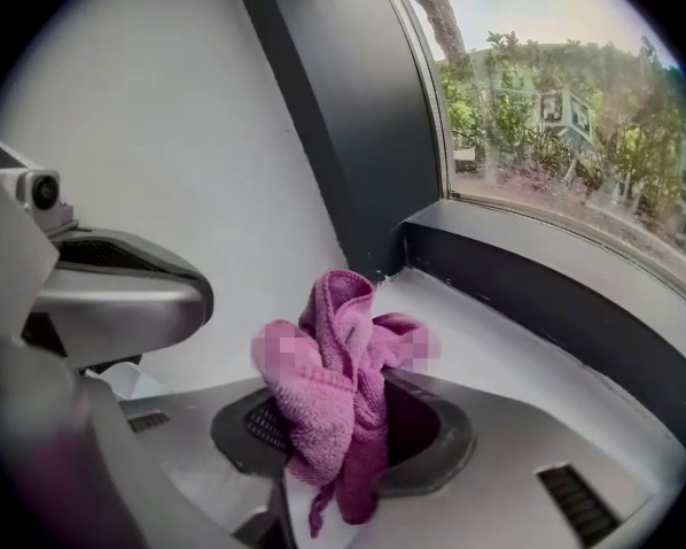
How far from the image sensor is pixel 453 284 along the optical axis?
0.445 feet

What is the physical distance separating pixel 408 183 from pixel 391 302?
108 mm

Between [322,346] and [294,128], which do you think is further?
[294,128]

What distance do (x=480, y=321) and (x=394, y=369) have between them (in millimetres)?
80

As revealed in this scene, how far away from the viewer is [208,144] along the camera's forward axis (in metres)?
0.090

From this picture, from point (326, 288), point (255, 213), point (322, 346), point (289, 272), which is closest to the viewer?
point (322, 346)

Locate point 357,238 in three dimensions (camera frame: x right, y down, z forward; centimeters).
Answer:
(1.1, -2.9, 13.7)

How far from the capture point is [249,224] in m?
0.129

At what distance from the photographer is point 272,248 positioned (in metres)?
0.146

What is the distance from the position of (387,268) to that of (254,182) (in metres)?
0.138

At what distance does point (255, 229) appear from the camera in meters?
0.133

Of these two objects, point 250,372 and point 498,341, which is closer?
point 498,341

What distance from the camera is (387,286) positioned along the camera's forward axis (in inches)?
6.63

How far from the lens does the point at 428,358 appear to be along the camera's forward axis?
3.89 inches

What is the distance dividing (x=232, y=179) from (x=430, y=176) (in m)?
0.175

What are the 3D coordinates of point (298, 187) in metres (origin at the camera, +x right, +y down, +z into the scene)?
(-0.037, -0.073, 0.136)

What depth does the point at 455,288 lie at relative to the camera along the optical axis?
0.445 feet

